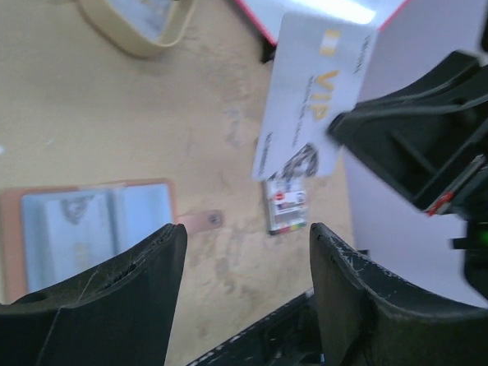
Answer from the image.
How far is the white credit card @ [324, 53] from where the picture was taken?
~16.8 centimeters
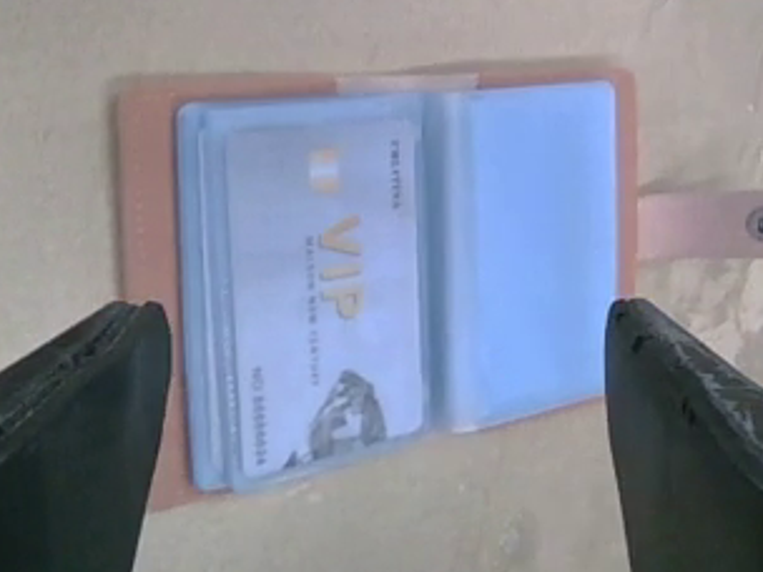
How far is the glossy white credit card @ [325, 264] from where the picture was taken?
~27.6 centimeters
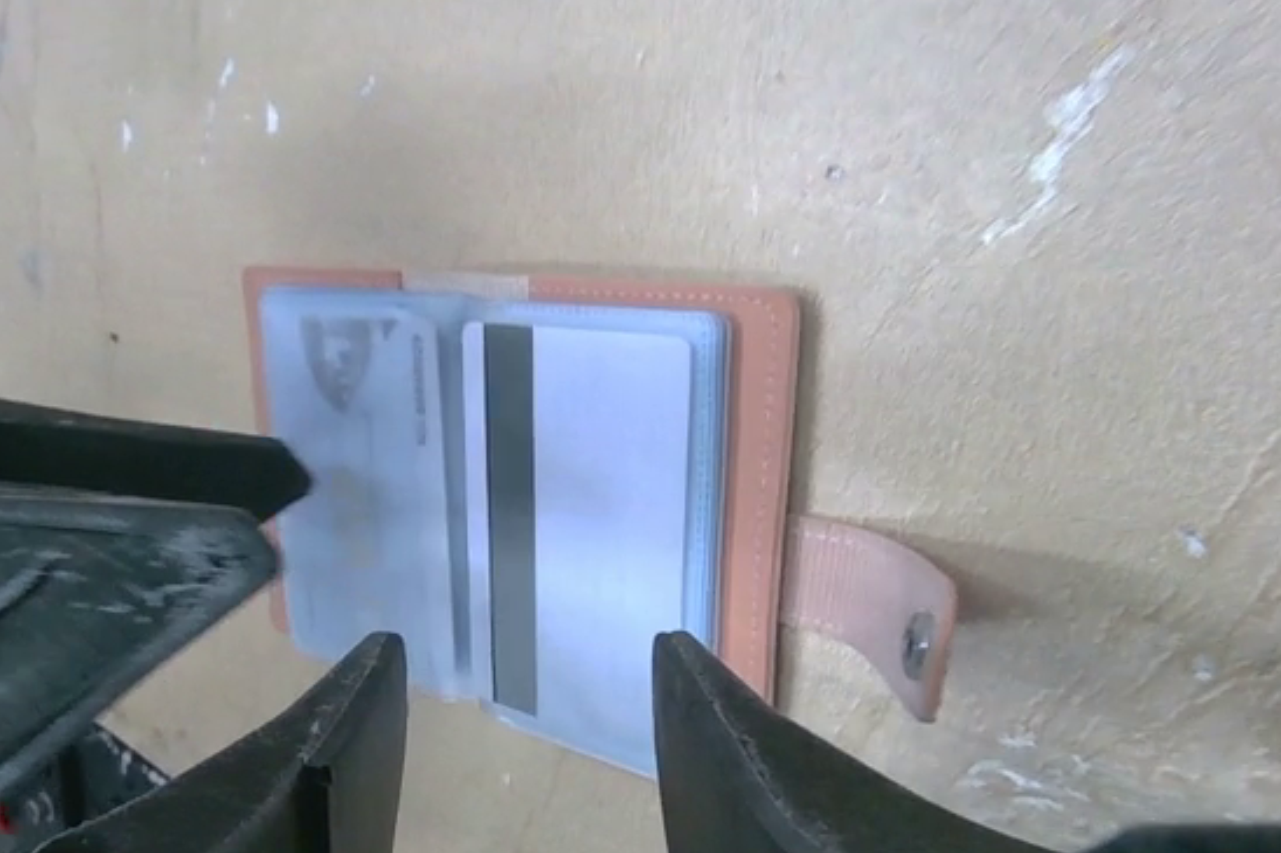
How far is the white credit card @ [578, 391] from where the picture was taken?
~19.6 centimeters
